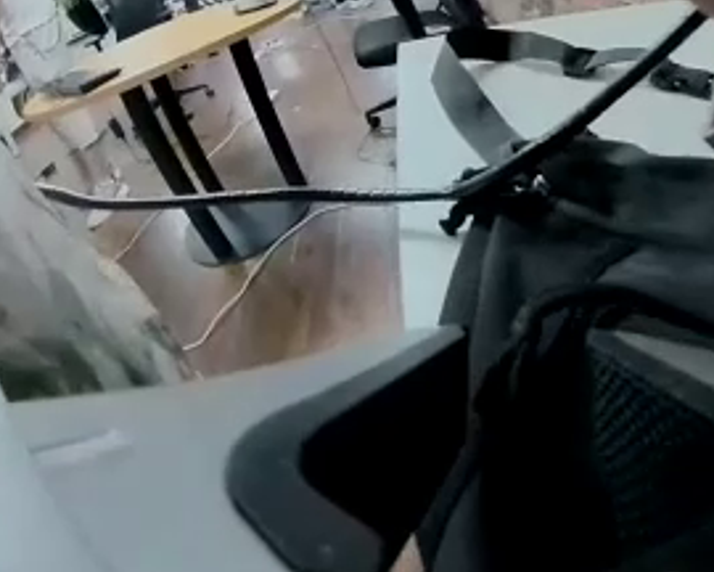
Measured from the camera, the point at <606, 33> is 1.1 feet away.
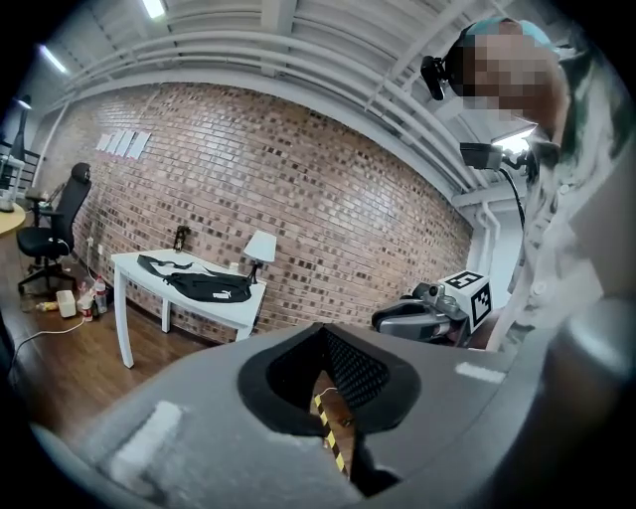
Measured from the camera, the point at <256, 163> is 3.5 feet away.
